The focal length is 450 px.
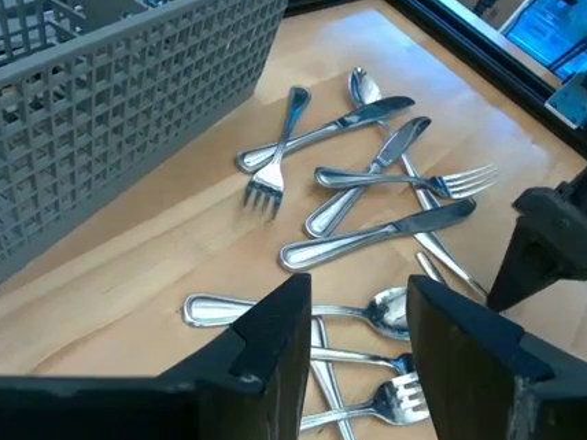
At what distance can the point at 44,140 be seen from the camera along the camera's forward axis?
19.7cm

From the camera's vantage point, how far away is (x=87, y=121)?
0.214 metres

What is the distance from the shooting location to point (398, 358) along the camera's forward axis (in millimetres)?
291

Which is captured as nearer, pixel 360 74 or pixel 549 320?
pixel 549 320

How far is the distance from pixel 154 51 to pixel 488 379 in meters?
0.220

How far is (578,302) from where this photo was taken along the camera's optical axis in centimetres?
38.8

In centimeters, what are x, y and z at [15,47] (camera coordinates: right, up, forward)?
(-16.7, 10.4, 27.0)

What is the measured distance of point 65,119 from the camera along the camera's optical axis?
0.203 metres

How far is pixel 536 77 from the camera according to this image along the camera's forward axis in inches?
24.08

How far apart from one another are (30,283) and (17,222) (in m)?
0.046

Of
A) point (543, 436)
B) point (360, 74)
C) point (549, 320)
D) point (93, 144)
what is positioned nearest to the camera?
point (543, 436)

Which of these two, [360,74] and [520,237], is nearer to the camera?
[520,237]

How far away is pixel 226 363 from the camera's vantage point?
64 millimetres

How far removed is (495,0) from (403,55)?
8.986ft

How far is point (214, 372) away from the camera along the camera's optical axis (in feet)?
0.202

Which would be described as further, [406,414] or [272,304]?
[406,414]

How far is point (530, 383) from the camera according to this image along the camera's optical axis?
5.6 cm

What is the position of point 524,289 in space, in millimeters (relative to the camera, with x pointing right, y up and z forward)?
(165, -50, 311)

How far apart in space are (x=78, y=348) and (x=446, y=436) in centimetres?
21.2

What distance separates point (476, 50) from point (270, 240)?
0.462 m

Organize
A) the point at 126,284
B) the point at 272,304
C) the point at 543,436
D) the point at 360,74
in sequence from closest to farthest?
1. the point at 543,436
2. the point at 272,304
3. the point at 126,284
4. the point at 360,74

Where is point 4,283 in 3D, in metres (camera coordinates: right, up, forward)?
(-0.156, -0.034, 0.243)

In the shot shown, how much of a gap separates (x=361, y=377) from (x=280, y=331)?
0.223 metres
